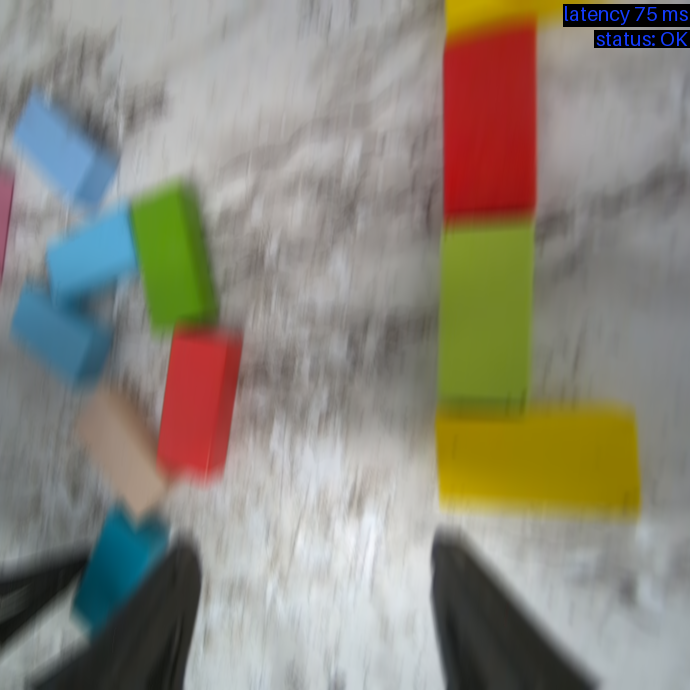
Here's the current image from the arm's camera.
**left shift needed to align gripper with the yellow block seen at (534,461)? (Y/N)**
N.

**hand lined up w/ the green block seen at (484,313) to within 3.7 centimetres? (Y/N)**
N.

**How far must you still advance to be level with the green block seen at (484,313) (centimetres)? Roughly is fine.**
Around 6 centimetres.

